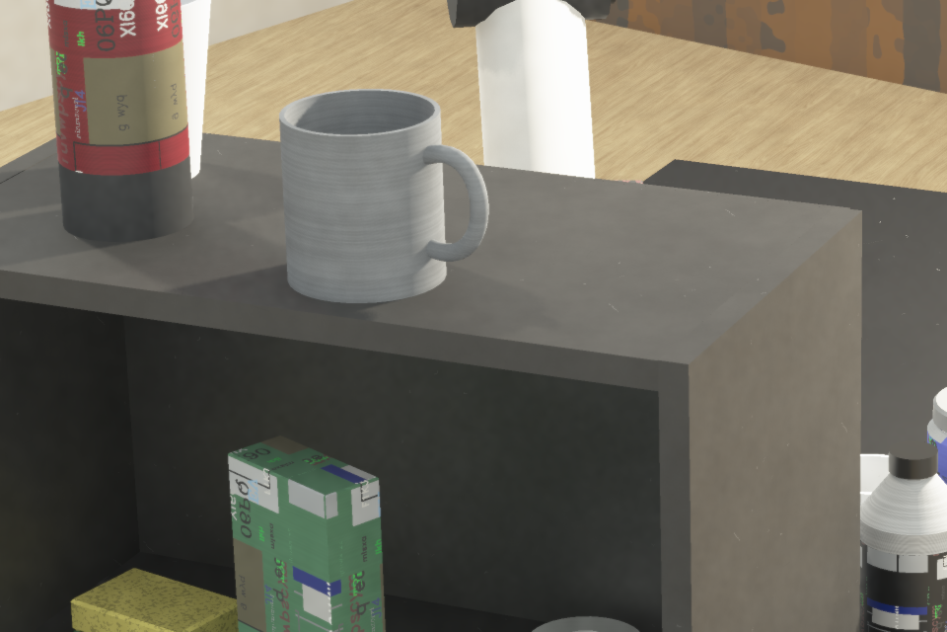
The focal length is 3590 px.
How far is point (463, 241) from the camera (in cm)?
193.4
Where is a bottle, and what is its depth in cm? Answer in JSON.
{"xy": [905, 545], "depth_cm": 216.7}
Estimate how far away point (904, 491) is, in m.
2.173
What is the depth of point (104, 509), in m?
2.320
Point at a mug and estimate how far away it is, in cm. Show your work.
Pixel: (370, 196)
Opposite edges: (283, 200), (485, 189)
Size in the image = sqrt((485 - 283)**2 + (200 - 189)**2) = 202 px
True size ~ 11.3 cm
Distance = focal length * true size / size in the image = 3590 * 11.3 / 202 = 200.8 cm
